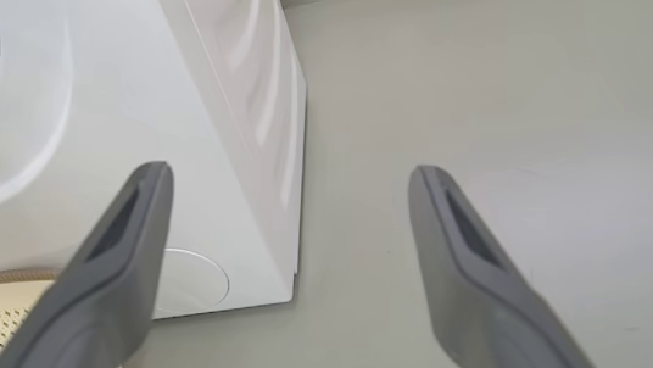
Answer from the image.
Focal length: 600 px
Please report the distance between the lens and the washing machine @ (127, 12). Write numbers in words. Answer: Thirty-seven centimetres
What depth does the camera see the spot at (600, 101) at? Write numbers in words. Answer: Sixty-nine centimetres
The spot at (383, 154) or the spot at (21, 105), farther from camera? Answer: The spot at (383, 154)
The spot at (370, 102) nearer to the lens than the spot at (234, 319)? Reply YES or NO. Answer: NO
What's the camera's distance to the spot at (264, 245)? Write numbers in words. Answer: Fifty-three centimetres
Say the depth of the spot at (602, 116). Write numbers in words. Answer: Sixty-eight centimetres
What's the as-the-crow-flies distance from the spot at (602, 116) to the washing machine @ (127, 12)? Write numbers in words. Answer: Fifty-three centimetres
